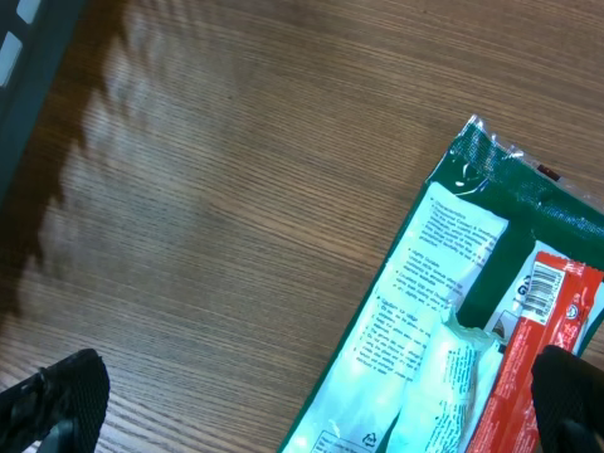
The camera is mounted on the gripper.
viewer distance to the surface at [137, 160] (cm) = 26.3
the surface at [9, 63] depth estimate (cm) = 22.7
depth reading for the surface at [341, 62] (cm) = 26.5
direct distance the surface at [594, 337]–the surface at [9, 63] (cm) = 37.4
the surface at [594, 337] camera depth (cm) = 24.2
